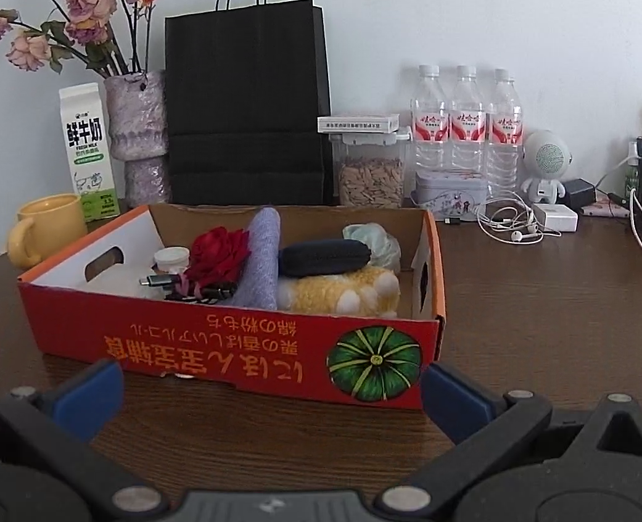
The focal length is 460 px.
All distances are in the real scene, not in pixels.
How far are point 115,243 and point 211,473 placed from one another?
29.5 cm

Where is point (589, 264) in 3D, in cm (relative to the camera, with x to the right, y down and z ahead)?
(33.1, 0.5, 49.3)

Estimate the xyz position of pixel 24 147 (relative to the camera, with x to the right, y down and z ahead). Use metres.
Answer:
(-0.670, -0.260, 0.864)

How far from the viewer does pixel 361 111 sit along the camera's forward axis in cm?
74.3

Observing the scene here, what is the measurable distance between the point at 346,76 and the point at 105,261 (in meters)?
0.501

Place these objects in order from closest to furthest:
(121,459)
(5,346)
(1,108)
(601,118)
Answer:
(121,459), (5,346), (601,118), (1,108)

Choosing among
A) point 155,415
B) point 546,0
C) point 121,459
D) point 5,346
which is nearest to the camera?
point 121,459

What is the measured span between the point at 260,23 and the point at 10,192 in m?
0.752

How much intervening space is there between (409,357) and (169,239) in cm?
35.9

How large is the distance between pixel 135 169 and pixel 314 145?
1.030ft

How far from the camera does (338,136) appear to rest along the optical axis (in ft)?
2.111

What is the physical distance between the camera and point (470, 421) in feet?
0.326

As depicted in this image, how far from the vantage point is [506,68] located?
0.672 metres

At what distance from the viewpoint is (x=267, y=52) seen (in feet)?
2.047

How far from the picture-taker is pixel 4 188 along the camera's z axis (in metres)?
0.915

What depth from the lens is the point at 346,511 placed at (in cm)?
5.4

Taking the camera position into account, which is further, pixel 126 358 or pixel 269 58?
pixel 269 58

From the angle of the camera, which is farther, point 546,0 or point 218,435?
point 546,0

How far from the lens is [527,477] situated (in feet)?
0.194

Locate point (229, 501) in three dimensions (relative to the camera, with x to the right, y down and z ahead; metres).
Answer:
(-0.011, 0.032, 0.054)

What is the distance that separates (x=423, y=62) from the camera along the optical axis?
2.273ft

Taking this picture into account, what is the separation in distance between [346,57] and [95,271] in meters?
0.531

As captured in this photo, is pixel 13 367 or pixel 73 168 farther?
pixel 73 168
